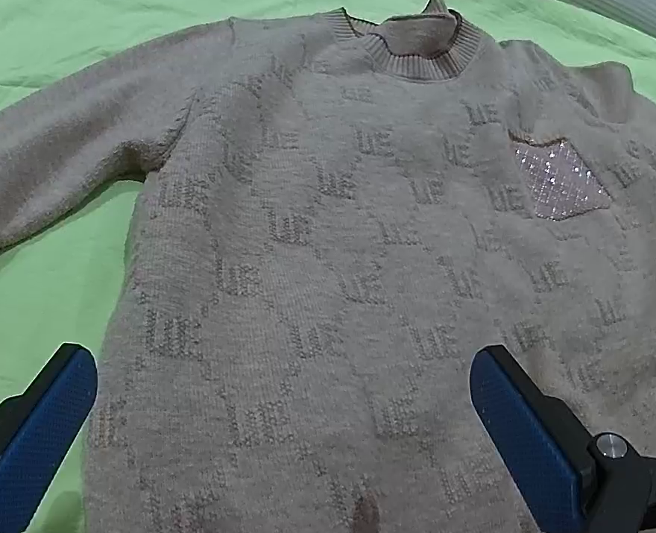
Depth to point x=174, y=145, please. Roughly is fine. I'd say 27 centimetres.
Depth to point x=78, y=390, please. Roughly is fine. I'd say 10 centimetres.
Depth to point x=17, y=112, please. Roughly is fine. I'd say 26 centimetres.
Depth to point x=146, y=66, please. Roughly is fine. I'd say 32 centimetres.
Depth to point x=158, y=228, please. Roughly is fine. I'd say 22 centimetres.
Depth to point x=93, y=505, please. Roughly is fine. I'd say 14 centimetres.
